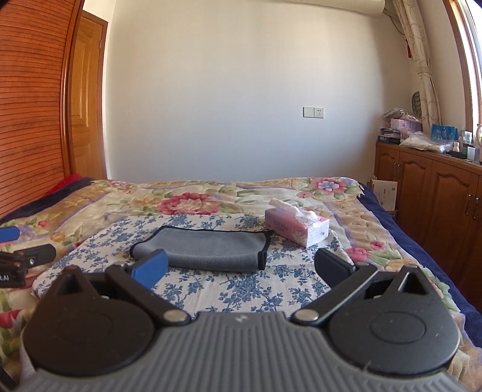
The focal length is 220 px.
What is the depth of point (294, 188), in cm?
99.9
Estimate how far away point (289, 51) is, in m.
1.49
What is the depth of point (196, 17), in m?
1.45
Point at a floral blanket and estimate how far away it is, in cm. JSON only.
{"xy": [98, 206], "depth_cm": 79.0}
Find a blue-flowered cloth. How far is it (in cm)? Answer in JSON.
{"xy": [288, 283], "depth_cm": 37.5}
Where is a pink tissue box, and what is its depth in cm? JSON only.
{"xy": [303, 232], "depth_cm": 48.9}
